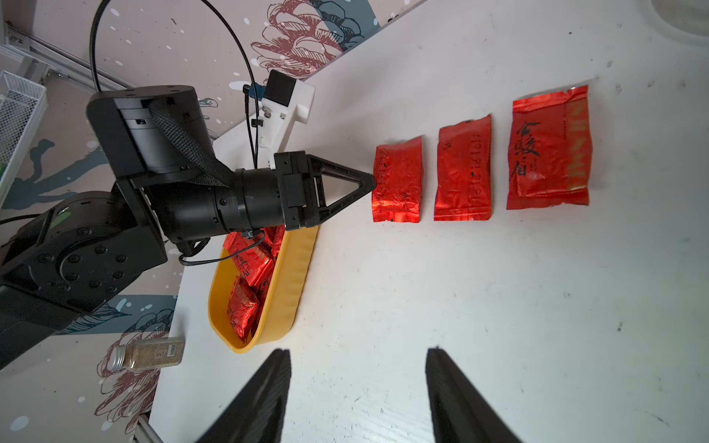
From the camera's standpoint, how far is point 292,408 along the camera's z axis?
1.097 ft

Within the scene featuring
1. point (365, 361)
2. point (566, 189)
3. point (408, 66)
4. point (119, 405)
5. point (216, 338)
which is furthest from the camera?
point (119, 405)

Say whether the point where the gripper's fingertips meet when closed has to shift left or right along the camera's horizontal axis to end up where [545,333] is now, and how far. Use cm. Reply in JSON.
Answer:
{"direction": "right", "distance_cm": 15.0}

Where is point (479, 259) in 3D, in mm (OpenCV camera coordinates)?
(119, 36, 238)

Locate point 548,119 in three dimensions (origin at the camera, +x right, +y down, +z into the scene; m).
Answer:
(0.166, -0.079, 0.213)

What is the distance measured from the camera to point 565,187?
0.642 ft

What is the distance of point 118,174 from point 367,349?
0.27 metres

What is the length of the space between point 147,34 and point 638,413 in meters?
0.86

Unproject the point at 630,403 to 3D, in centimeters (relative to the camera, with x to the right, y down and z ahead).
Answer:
(18.1, 11.4, 16.3)

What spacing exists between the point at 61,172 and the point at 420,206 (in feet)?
2.62

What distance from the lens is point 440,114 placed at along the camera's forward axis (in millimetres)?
303

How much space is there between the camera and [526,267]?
21.4 cm

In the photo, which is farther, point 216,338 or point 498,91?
point 216,338

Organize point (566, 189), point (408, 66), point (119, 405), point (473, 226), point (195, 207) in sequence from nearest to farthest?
1. point (566, 189)
2. point (195, 207)
3. point (473, 226)
4. point (408, 66)
5. point (119, 405)

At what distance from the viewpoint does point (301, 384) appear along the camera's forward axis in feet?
1.10

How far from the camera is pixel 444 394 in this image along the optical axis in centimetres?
8.5

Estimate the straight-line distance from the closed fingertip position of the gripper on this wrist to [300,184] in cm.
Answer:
15.8

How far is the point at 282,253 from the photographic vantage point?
1.060 ft

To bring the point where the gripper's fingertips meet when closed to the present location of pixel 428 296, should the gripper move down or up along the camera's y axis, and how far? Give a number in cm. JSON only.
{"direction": "down", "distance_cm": 2.5}

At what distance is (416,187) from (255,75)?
51.5cm

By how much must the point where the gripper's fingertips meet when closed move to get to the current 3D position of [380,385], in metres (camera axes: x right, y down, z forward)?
(0.026, 0.117, 0.173)

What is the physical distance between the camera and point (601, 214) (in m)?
0.19

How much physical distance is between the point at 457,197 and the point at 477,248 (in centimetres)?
5.2

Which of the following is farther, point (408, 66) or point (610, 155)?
point (408, 66)

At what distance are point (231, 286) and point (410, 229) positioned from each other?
330mm

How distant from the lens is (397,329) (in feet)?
0.89
